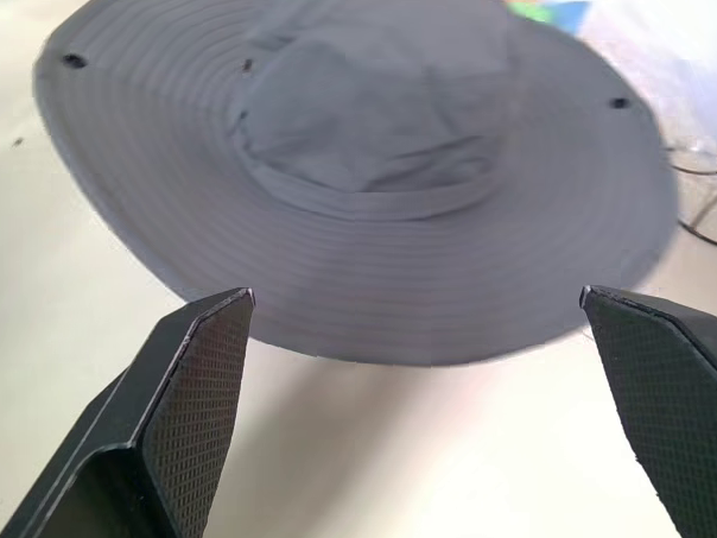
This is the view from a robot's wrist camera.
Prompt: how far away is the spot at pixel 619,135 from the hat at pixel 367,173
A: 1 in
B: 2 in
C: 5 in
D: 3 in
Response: C

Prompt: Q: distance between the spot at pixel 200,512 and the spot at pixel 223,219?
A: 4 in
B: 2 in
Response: A

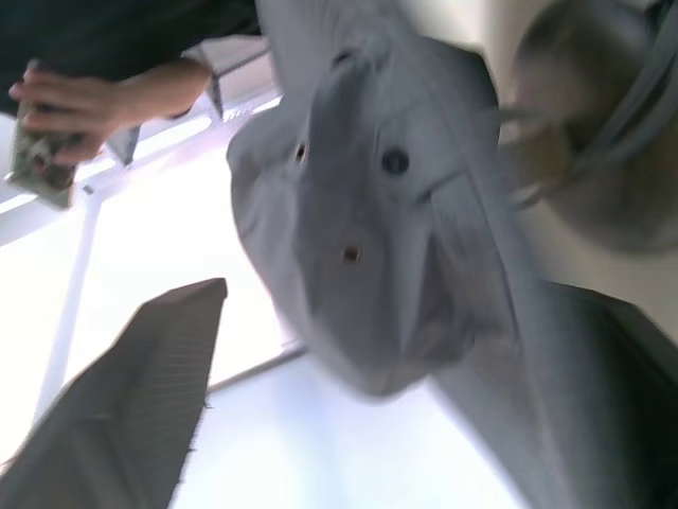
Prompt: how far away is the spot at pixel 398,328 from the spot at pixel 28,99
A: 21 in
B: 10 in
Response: A

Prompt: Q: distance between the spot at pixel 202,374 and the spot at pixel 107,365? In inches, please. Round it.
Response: 1 in.

